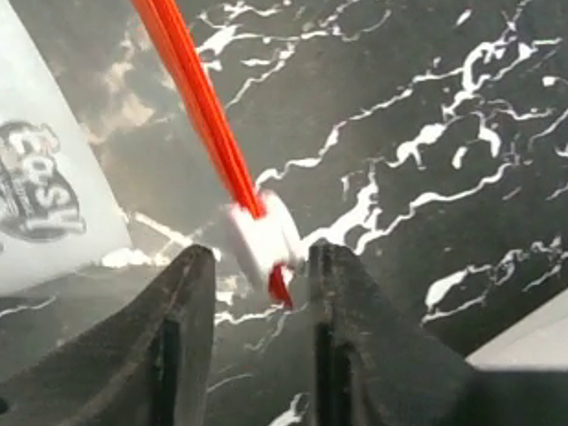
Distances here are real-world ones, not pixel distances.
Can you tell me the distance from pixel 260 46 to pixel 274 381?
147mm

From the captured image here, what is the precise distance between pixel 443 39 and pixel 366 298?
0.284 m

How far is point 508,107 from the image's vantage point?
1.294ft

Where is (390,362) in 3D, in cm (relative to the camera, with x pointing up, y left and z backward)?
(-1.5, -1.1, -8.3)

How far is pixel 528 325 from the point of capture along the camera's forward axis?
37.3 centimetres

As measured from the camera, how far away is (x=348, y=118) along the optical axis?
36.4cm

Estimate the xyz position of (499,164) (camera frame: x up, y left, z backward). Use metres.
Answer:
(0.025, -0.107, -0.394)

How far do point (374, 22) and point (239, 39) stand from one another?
66mm

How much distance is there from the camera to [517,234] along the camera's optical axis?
1.308 ft

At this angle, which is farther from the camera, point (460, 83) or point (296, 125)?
point (460, 83)

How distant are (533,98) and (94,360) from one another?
35.0cm

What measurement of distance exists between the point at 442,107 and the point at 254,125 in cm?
9.6

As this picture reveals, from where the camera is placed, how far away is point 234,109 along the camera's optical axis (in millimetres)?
345

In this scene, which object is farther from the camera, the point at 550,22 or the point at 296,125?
the point at 550,22

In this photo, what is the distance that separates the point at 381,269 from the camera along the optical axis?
37.3 centimetres

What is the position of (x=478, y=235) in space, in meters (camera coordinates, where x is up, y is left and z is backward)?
(-0.011, -0.096, -0.391)

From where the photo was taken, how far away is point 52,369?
0.284ft

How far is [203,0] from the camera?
1.109 feet

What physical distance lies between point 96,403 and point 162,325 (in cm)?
4.0

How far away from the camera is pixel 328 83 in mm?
360
